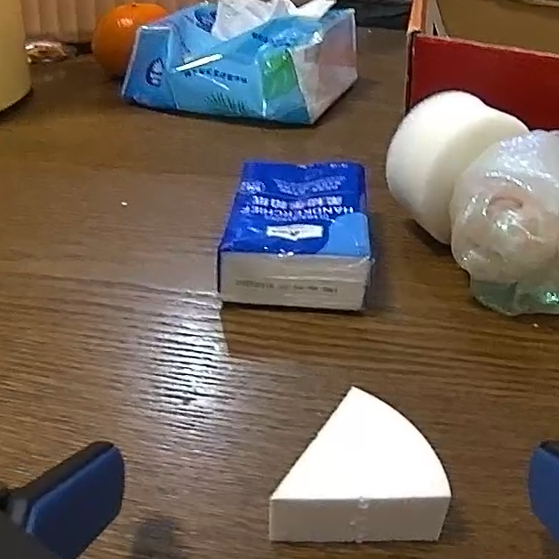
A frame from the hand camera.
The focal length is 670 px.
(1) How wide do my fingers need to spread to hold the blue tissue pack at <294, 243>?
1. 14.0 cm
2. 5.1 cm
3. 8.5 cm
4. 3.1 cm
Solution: 2.
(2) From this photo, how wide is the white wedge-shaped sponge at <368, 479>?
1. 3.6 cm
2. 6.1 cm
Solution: 1.
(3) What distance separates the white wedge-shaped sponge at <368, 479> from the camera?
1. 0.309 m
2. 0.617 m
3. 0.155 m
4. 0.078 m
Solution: 3.
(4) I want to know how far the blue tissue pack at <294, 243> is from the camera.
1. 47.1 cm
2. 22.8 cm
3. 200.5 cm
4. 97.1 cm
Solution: 2.
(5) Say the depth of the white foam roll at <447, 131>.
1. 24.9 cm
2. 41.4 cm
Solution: 1.
